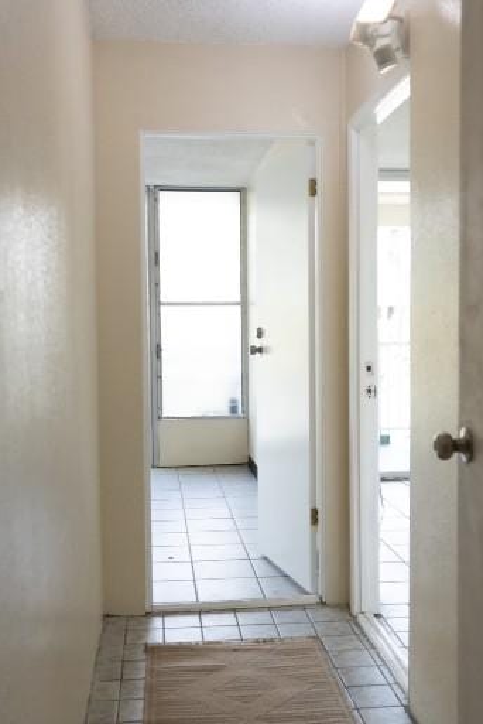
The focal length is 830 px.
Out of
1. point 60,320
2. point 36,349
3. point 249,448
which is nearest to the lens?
point 36,349

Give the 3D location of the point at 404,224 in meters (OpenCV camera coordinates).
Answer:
(1.31, -1.11, 6.73)

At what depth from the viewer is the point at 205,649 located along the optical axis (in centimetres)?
306

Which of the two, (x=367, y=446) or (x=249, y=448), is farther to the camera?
(x=249, y=448)

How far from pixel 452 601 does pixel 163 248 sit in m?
4.84

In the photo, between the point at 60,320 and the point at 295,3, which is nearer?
the point at 60,320

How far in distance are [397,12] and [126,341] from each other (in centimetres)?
160

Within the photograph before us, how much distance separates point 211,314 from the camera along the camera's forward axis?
678 cm

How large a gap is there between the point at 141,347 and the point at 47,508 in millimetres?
1722

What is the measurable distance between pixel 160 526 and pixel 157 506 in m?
0.51

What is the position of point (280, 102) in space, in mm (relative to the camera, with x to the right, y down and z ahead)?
(161, -1071, 3461)

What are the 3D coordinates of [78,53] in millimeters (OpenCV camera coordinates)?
(-527, -997, 2711)

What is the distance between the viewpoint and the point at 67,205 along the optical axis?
2.32 meters

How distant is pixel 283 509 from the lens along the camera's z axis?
3871mm

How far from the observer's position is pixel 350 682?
279 centimetres

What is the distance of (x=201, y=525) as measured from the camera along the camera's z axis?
4.82 metres

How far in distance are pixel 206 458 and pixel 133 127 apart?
3775 mm

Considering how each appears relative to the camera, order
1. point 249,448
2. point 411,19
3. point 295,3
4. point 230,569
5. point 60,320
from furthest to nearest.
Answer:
1. point 249,448
2. point 230,569
3. point 295,3
4. point 411,19
5. point 60,320

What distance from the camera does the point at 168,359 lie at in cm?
675

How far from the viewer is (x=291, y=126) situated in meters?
3.47

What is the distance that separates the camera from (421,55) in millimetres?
2431

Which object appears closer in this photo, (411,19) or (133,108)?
(411,19)

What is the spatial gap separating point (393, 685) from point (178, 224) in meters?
4.60
